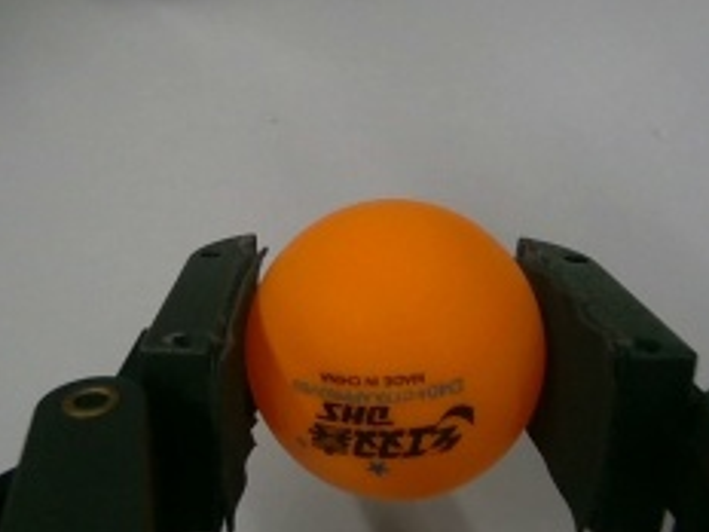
Is the breadth of the orange ball at (x=395, y=337) smaller than 0.07 m? True or false?
Answer: True
